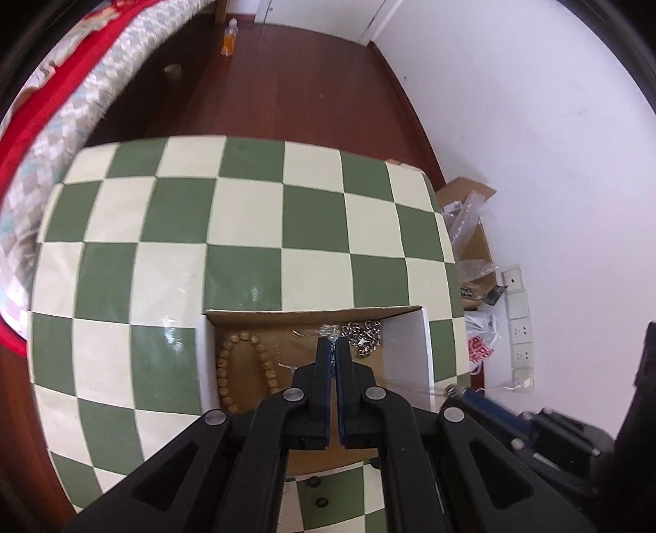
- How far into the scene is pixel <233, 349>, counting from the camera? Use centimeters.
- 20.6 centimetres
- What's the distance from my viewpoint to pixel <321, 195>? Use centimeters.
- 28.4 centimetres
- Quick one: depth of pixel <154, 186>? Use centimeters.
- 21.1 centimetres
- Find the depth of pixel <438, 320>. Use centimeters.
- 30.3 centimetres
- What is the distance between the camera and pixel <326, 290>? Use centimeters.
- 25.6 centimetres
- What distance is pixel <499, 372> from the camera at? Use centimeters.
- 73.2 centimetres
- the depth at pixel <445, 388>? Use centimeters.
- 28.3 centimetres
